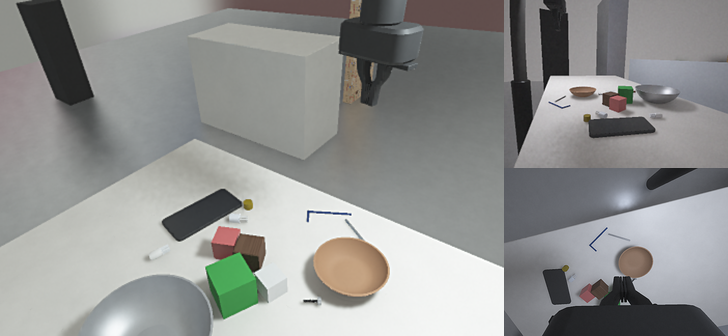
What depth does the camera see the cap at (565, 268) at? Use a full sentence.
=> The cap at (565, 268) appears at a camera distance of 39.8 centimeters.
What's the z-distance of the hex key at (596, 238) from the camera? Use a full sentence.
=> The hex key at (596, 238) lies at roughly 37.6 centimeters from the camera.
Say which is more distant from the camera: the surface at (552, 168) or the surface at (725, 296). Use a full sentence.
=> As for the surface at (552, 168) and the surface at (725, 296), the farther away is the surface at (552, 168).
